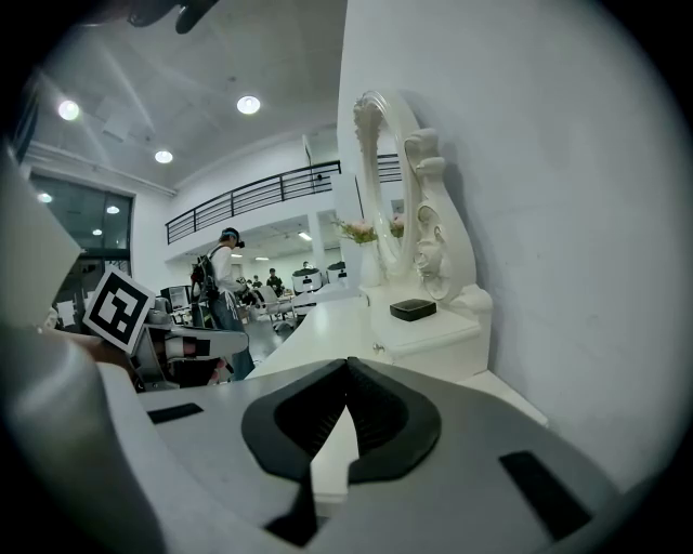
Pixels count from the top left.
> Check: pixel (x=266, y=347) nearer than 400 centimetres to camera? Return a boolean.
True
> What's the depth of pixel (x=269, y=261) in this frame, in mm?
4281 millimetres
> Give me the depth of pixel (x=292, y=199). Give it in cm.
366.0 centimetres
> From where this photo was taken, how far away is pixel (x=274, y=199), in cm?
373.9 centimetres
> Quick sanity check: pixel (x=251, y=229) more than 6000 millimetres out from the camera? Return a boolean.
False
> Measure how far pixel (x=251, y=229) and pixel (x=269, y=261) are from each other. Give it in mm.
973 millimetres
